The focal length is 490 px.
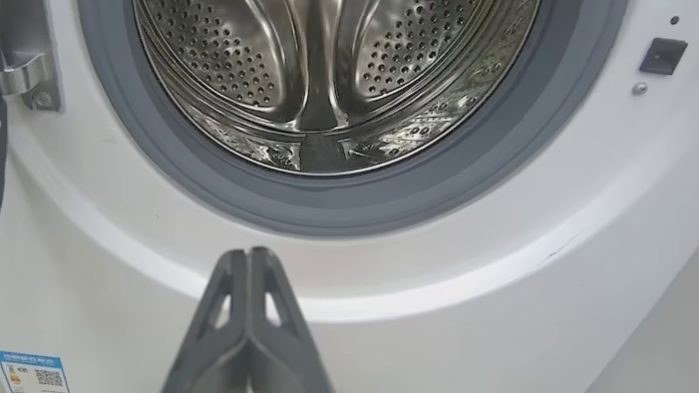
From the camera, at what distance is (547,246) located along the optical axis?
0.428 meters

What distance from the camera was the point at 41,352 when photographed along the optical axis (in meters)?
0.437

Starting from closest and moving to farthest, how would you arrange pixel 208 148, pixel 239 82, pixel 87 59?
pixel 87 59 → pixel 208 148 → pixel 239 82

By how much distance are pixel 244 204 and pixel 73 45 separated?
170 mm

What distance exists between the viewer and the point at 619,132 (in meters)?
0.390

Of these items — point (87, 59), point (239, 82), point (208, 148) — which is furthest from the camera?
point (239, 82)

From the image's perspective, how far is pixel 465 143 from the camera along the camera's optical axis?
423mm

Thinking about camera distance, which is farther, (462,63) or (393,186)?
(462,63)

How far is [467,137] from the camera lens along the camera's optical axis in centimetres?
42.7

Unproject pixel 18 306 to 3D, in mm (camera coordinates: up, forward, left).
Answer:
(-101, 400, 303)

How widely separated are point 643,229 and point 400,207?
185mm

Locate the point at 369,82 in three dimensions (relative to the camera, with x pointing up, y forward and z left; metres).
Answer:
(0.168, 0.759, -0.026)

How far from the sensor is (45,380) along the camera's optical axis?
1.522 ft

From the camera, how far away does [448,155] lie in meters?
0.430

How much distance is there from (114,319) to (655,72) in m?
0.464

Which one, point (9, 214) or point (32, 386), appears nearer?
point (9, 214)

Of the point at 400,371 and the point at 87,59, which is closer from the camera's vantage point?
the point at 87,59

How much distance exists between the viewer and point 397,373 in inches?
19.45

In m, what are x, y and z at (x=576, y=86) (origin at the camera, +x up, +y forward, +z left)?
(0.073, 0.367, -0.150)

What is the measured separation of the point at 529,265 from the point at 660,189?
10.5cm

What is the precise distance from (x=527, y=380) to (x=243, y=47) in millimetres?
551

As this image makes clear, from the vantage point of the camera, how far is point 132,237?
1.290 ft

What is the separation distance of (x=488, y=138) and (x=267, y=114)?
0.436m
